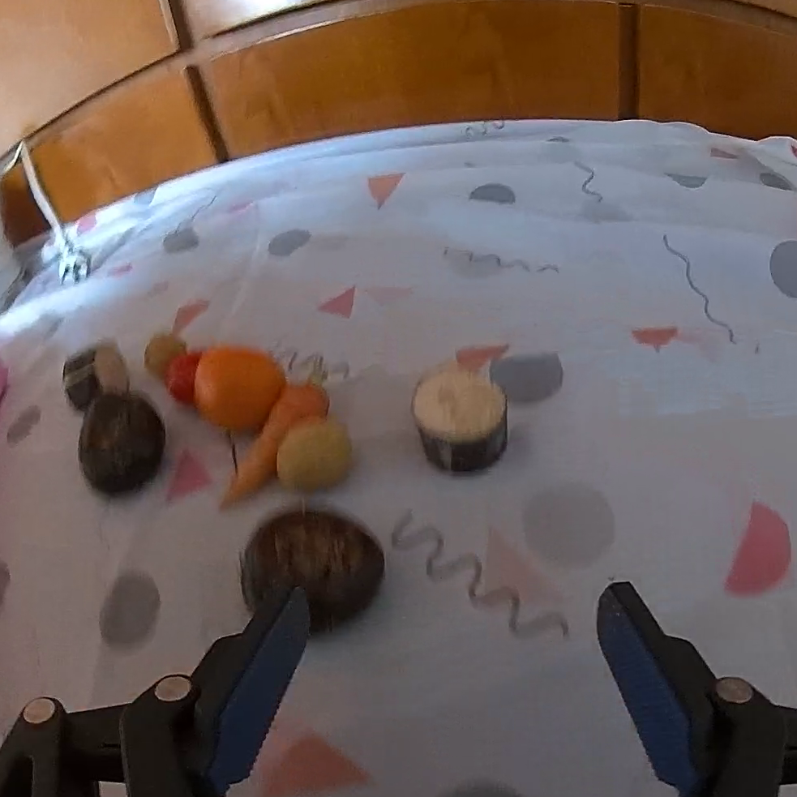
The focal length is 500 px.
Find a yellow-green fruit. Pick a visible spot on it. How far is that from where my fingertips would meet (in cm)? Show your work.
Where the fingertips would meet: at (454, 591), depth ≈ 12.9 cm
Yellow-green fruit: at (314, 453), depth ≈ 17.6 cm
Forward = object depth - fingertip depth = 17.6 - 12.9 = 4.7 cm
Right of the fingertips ≈ -5.0 cm
Down from the fingertips ≈ -3.7 cm
Straight-line distance = √(forward² + right² + down²) = √(4.7² + (-5.0)² + (-3.7)²) = 7.8 cm
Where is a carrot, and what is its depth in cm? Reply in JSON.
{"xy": [272, 439], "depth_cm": 18.8}
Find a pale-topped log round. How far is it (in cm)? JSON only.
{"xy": [460, 415], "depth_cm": 17.2}
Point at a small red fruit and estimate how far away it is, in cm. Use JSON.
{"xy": [183, 376], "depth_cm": 20.9}
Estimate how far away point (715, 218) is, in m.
0.263
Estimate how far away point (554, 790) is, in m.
0.110
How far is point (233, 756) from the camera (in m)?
0.062
